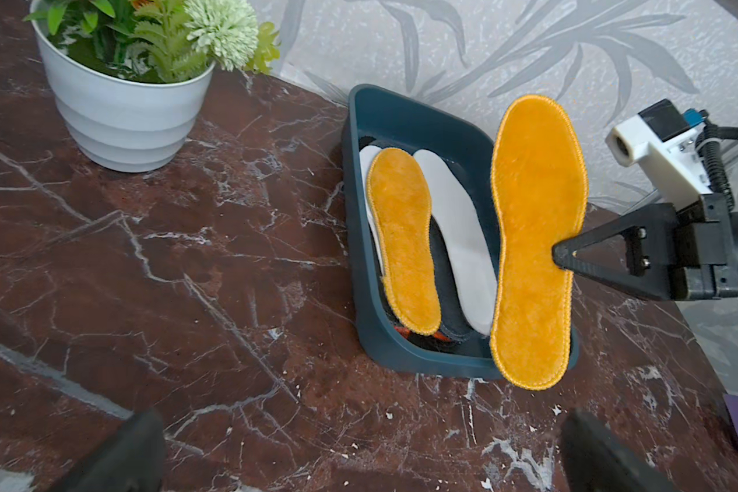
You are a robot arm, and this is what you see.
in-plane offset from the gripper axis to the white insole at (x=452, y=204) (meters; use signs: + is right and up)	(0.107, -0.128)
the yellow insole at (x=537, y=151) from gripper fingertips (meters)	0.311
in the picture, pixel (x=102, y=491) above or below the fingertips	below
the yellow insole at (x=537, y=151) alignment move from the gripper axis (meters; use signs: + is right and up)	(0.152, -0.026)
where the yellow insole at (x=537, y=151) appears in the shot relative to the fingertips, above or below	above
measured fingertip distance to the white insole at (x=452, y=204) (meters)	0.410
